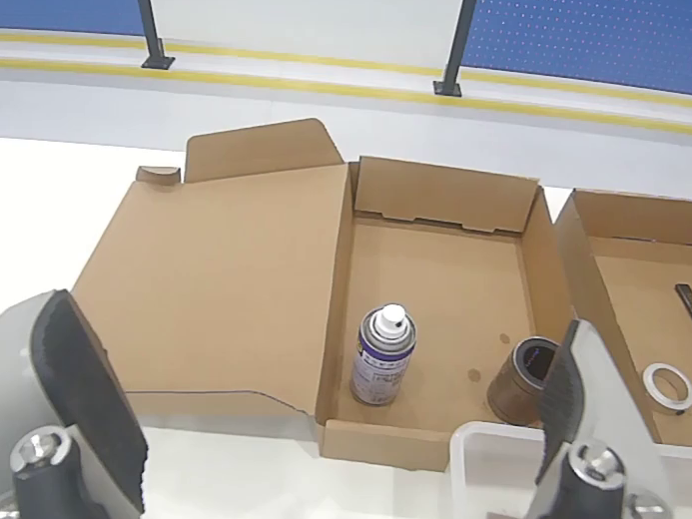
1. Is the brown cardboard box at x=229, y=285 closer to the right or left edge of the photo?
Left
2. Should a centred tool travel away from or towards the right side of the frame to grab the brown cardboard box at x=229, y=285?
Away from
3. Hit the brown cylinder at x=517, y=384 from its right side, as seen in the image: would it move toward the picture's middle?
Yes
